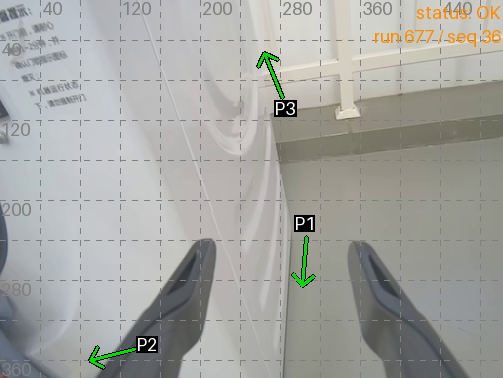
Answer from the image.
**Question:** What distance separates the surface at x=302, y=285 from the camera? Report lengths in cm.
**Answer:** Around 59.3 cm.

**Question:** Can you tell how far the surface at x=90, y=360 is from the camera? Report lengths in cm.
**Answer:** Around 30.7 cm.

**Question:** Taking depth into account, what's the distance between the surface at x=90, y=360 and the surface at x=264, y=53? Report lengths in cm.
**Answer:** Around 78.7 cm.

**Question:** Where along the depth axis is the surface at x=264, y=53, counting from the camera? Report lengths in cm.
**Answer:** Around 87.8 cm.

